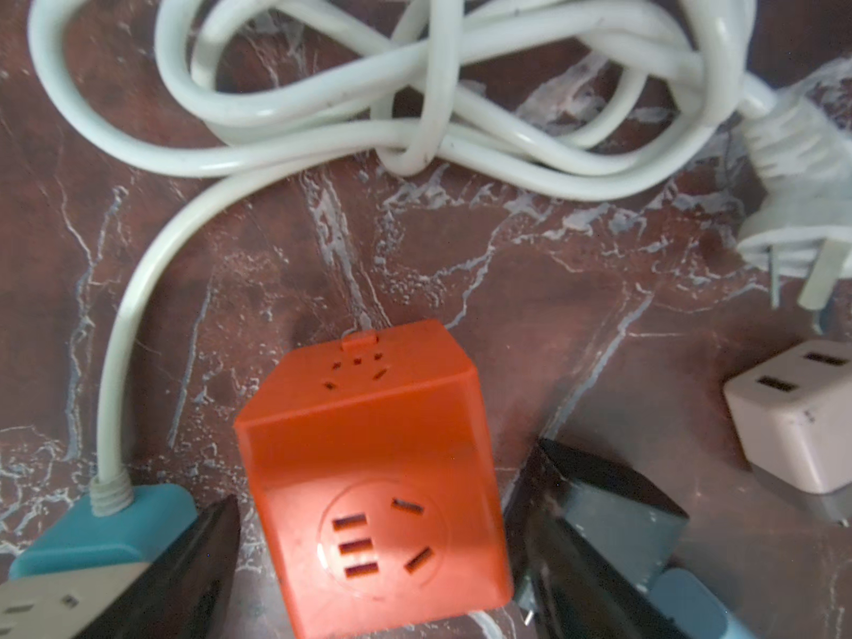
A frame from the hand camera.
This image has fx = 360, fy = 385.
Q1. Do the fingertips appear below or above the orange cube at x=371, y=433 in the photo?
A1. The fingertips appear below the orange cube at x=371, y=433 in the photo.

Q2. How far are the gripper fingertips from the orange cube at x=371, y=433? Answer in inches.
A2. Estimated at 1.1 inches.

